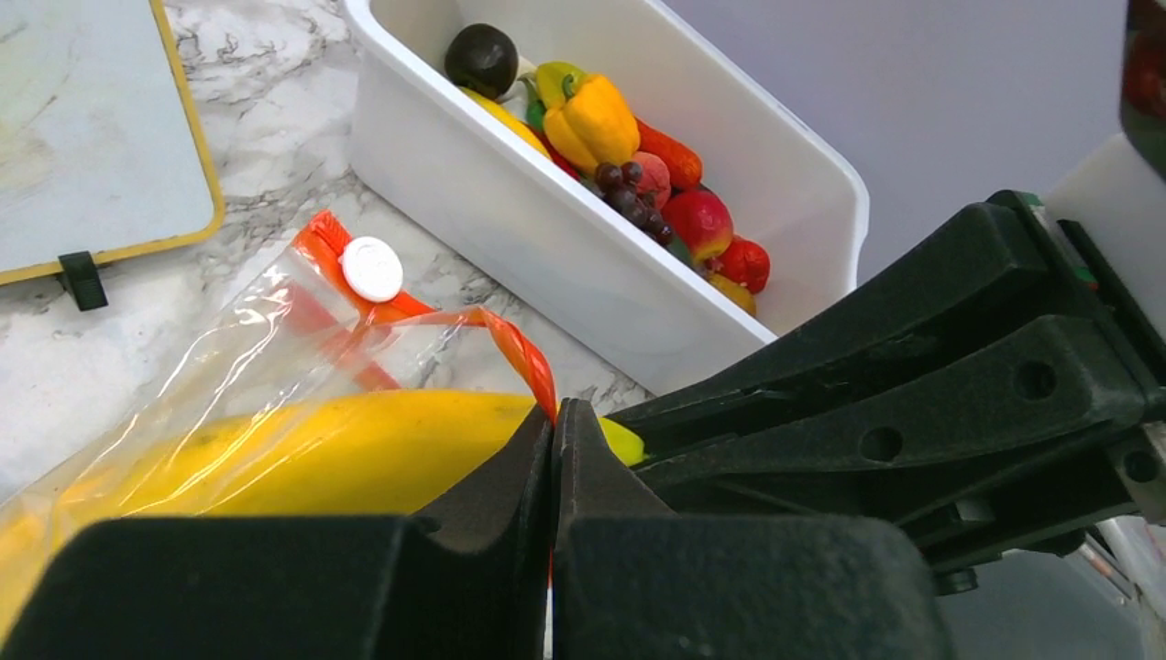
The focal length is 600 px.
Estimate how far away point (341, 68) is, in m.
0.519
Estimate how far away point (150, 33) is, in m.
0.318
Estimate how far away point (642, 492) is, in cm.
8.7
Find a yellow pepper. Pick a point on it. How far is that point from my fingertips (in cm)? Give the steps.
Where the fingertips would meet: at (559, 411), depth: about 14.9 cm
Yellow pepper: at (589, 124), depth: about 52.2 cm
Forward = object depth - fingertip depth = 52.2 - 14.9 = 37.3 cm
Right of the fingertips: about 0.8 cm
Down from the fingertips: about -20.5 cm
Total distance = sqrt(forward^2 + right^2 + down^2) = sqrt(37.3^2 + 0.8^2 + (-20.5)^2) = 42.6 cm
